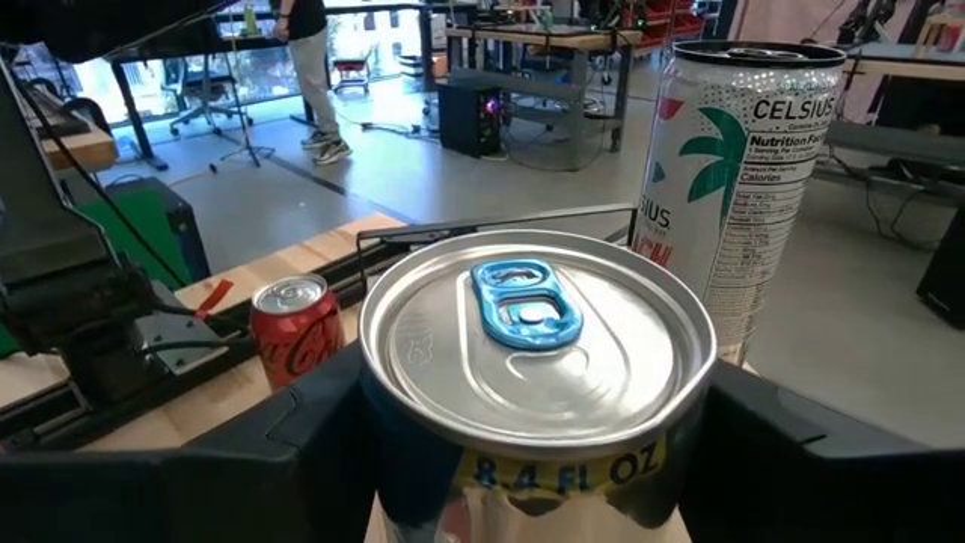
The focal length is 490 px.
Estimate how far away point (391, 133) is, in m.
3.912
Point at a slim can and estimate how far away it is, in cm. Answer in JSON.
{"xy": [748, 92], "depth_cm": 14.9}
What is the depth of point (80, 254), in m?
0.356
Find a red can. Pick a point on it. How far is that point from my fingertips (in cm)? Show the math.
Where the fingertips would meet: pixel (526, 349), depth ≈ 10.9 cm
Red can: pixel (296, 322), depth ≈ 34.7 cm
Ahead = object depth − fingertip depth = 34.7 − 10.9 = 23.8 cm
Right of the fingertips ≈ -14.0 cm
Down from the fingertips ≈ 2.1 cm
Total distance = √(ahead² + right² + down²) = √(23.8² + (-14.0)² + 2.1²) = 27.7 cm
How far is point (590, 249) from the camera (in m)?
0.092
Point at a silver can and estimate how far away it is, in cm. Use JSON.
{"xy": [537, 340], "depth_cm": 7.2}
